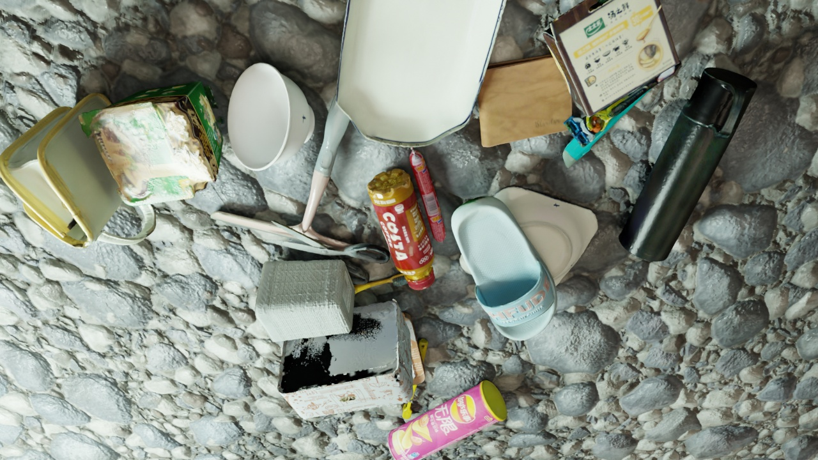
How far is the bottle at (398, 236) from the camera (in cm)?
78.4
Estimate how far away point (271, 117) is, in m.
0.641
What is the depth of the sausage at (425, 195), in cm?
77.3
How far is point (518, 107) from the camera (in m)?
0.687
